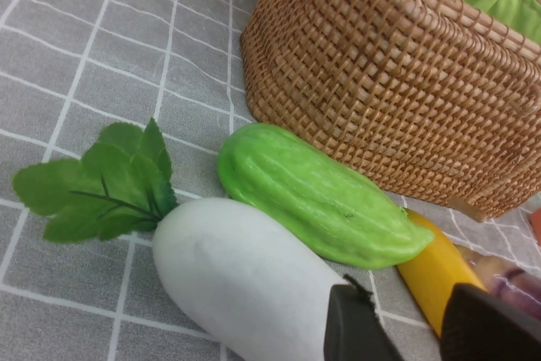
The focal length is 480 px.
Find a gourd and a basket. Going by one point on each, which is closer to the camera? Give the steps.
Gourd: at (280, 175), depth ≈ 26.1 cm
Basket: at (401, 80), depth ≈ 28.9 cm
Depths: 26.1 < 28.9
Answer: gourd
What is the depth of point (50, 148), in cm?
24.6
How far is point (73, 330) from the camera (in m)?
0.19
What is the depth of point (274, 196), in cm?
26.3
